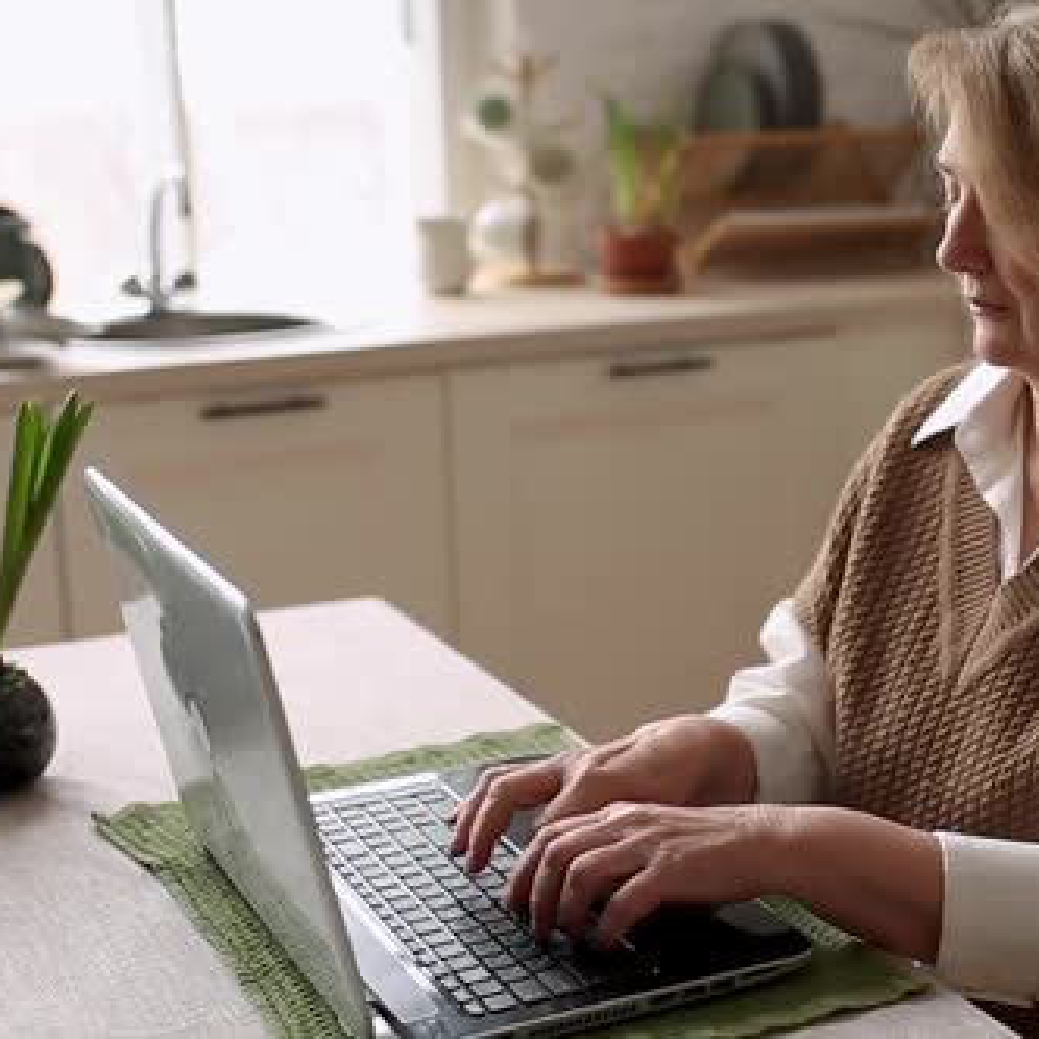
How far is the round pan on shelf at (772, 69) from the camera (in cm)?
347.9
